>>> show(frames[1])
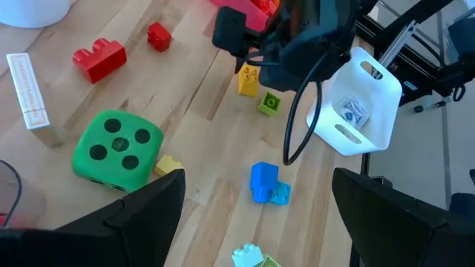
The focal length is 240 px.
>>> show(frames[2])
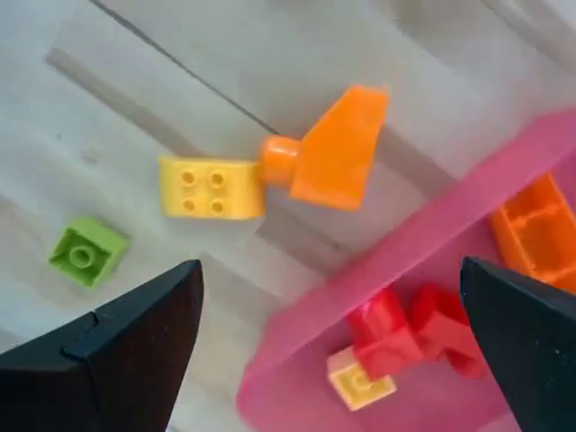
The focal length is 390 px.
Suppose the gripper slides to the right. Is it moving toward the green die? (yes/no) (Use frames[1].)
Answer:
No.
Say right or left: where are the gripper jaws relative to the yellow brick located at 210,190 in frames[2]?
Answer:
Right.
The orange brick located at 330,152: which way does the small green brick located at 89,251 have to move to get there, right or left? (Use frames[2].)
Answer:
Right.
